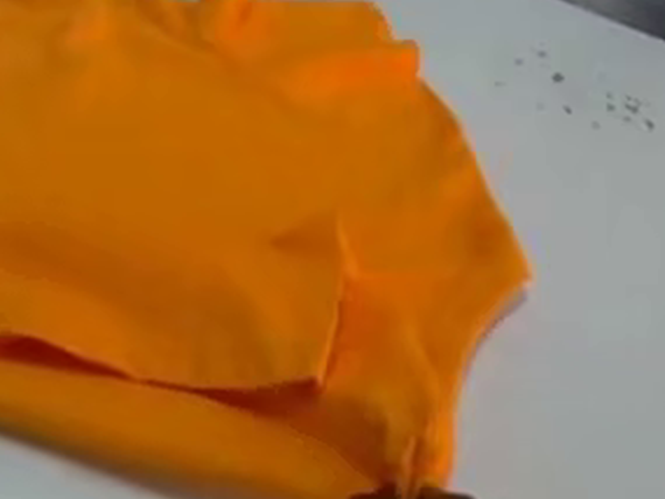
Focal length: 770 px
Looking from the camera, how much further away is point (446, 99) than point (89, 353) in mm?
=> 200 mm
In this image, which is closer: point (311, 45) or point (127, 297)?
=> point (127, 297)
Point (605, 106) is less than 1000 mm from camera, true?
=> yes
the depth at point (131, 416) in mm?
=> 260 mm
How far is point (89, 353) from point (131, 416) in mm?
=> 28 mm
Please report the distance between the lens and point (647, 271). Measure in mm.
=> 387 mm
